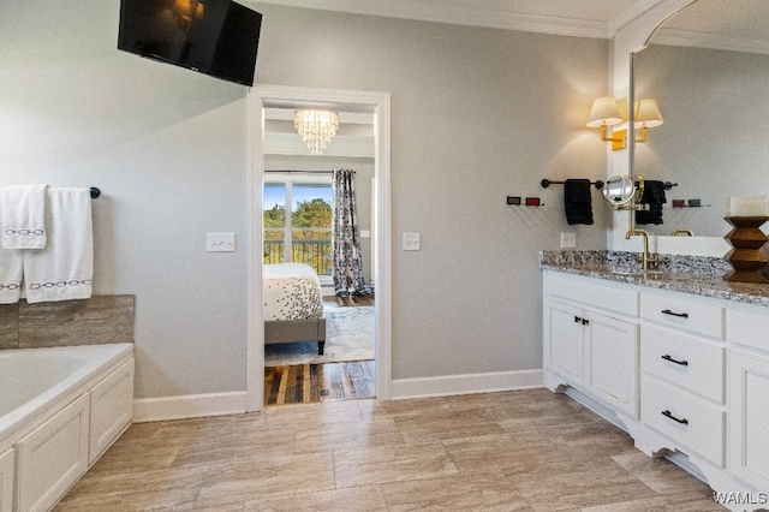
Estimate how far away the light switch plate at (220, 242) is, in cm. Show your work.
Edge pixels: (206, 242), (235, 242)
Physical size ≈ 18.9 cm
Apparent size = 235 - 206 = 29 px
Focal length ≈ 390 px
Distance = focal length · physical size / apparent size = 390 · 18.9 / 29 = 254.2 cm
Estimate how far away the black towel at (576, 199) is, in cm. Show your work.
Edge pixels: (576, 178), (579, 224)
Physical size ≈ 34.0 cm
Apparent size = √((579 - 576)² + (224 - 178)²) = 46 px
Distance = focal length · physical size / apparent size = 390 · 34.0 / 46 = 288.3 cm
